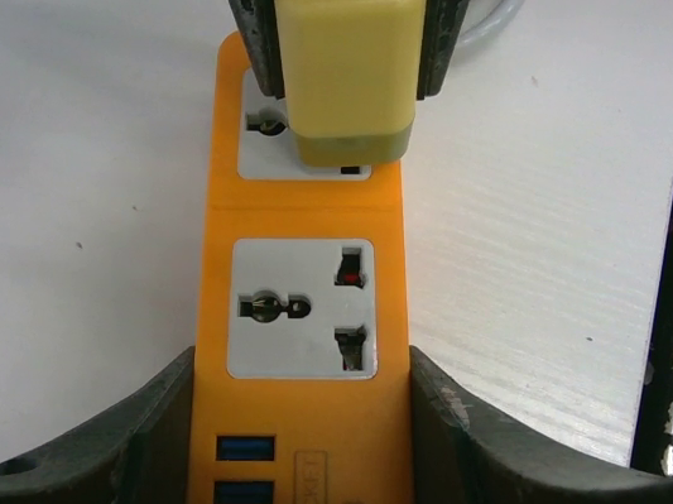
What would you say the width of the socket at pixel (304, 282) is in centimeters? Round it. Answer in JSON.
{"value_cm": 3}

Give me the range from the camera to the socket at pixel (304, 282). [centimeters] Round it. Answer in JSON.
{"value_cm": 13}

